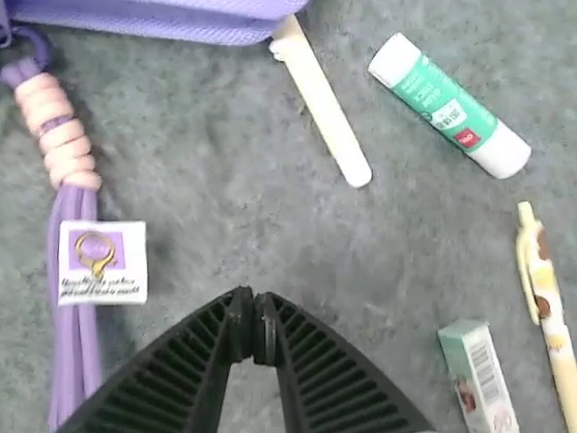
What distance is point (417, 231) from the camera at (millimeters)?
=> ~216 mm.
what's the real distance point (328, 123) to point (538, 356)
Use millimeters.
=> ~156 mm.
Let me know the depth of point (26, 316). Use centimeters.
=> ~17.1 cm.
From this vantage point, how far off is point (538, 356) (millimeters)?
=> ~230 mm.
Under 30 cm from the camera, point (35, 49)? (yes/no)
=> Yes.
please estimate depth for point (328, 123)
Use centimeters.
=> ~19.7 cm.
